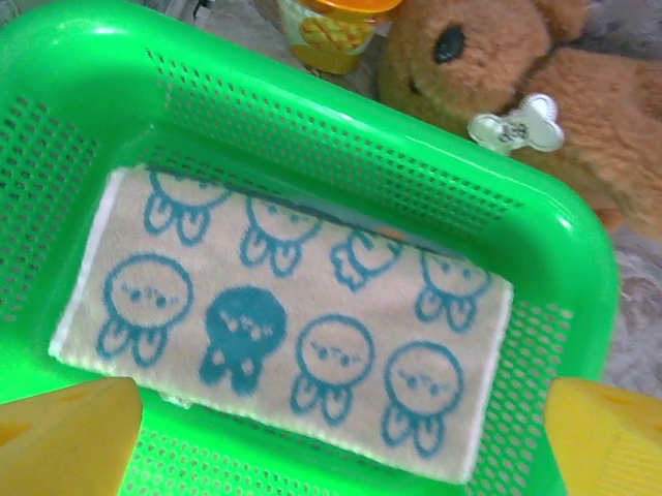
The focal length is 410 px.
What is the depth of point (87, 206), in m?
0.28
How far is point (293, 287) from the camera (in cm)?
25.5
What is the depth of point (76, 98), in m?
0.24
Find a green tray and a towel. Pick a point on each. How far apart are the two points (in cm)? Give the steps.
Green tray: at (111, 85), depth ≈ 24.6 cm
Towel: at (240, 304), depth ≈ 25.1 cm
Difference in the image plane ≈ 15.6 cm
Depth difference = 25.1 - 24.6 = 0.5 cm
Straight-line distance = sqrt(difference in the image plane^2 + depth difference^2) = sqrt(15.6^2 + 0.5^2) = 15.6 cm
